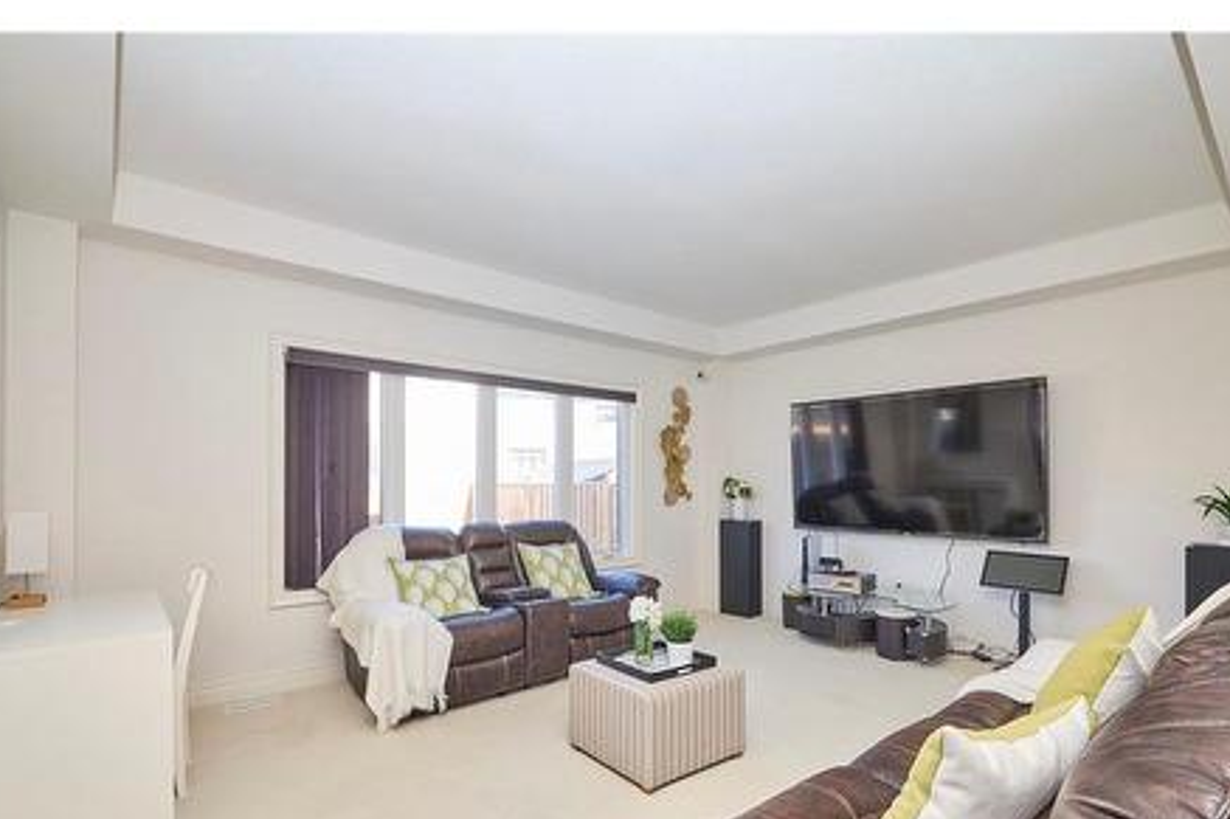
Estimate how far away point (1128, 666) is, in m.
1.337
